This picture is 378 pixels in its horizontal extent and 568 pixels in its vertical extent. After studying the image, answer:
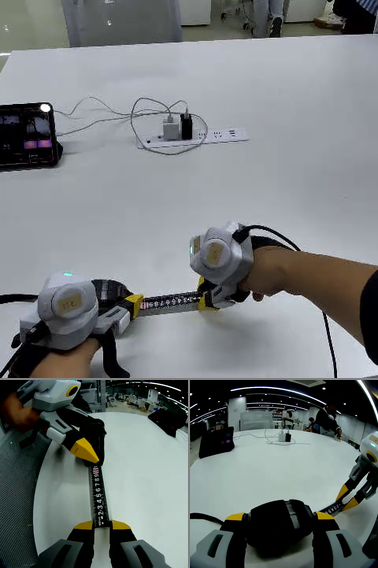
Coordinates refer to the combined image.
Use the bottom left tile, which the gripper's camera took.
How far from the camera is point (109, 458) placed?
0.190 metres

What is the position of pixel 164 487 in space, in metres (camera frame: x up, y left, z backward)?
(-0.027, -0.149, -0.130)

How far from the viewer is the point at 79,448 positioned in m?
0.132

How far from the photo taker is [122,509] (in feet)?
0.410

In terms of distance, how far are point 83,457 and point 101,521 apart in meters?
0.108

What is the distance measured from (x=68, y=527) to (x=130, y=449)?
9.07 inches

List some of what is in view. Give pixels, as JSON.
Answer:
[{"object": "mesh chair", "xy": [7, 493]}]

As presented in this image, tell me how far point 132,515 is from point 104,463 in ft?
0.400

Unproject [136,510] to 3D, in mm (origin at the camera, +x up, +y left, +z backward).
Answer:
(-63, -73, -120)

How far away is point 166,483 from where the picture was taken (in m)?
0.133

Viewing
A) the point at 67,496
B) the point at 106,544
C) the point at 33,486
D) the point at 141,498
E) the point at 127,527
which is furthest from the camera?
the point at 33,486

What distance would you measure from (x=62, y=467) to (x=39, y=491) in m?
0.082

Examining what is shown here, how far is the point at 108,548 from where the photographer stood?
9.3 cm

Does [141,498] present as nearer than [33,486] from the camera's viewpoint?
Yes

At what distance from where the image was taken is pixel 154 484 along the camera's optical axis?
138mm

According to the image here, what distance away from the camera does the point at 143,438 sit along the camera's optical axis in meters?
0.228

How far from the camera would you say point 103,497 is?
4.62 inches

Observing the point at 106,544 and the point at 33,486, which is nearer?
the point at 106,544
